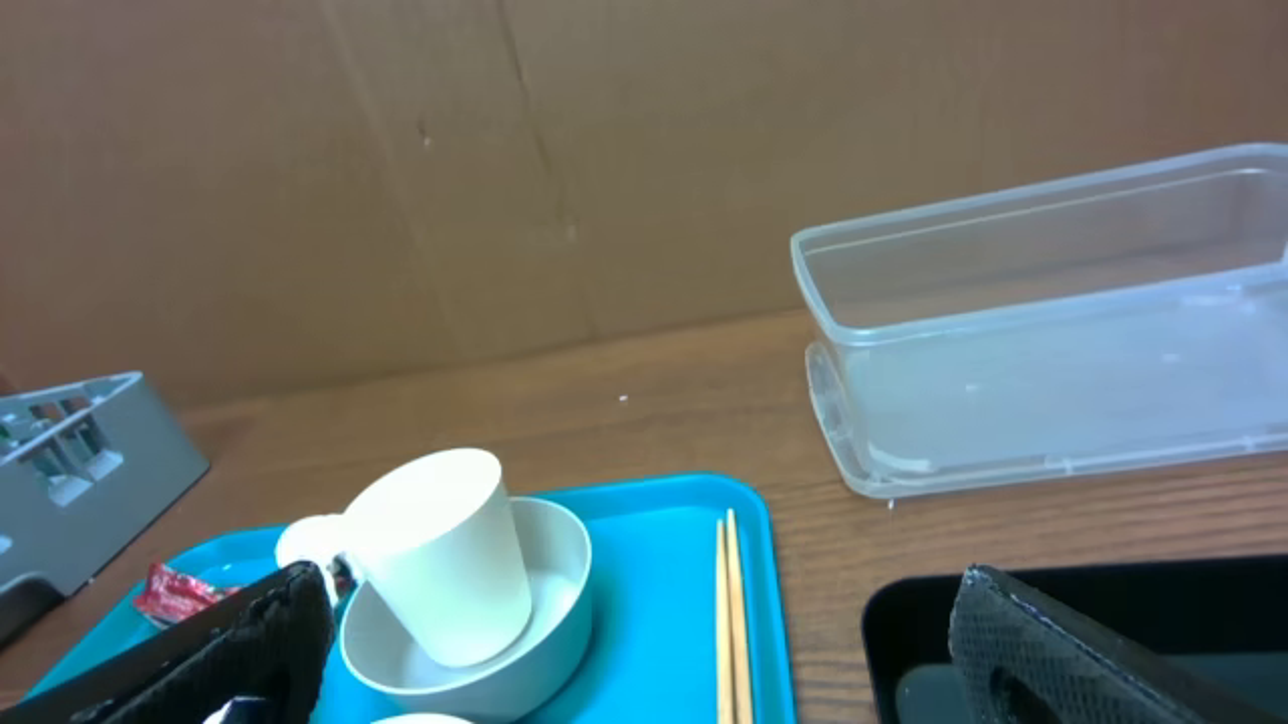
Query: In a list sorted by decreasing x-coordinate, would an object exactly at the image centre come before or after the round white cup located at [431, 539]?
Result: Before
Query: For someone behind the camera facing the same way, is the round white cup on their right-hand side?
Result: No
